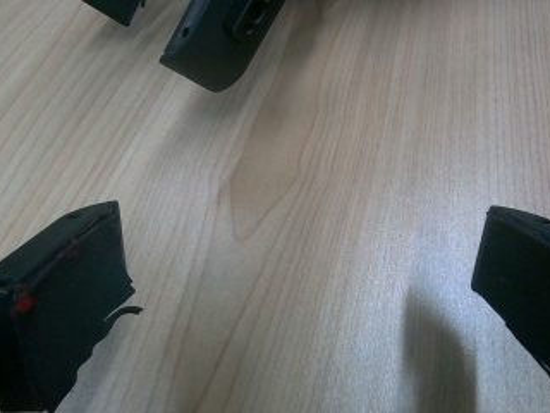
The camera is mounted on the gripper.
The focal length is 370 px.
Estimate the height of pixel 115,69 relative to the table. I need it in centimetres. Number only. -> 0.0
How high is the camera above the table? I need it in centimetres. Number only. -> 10.9
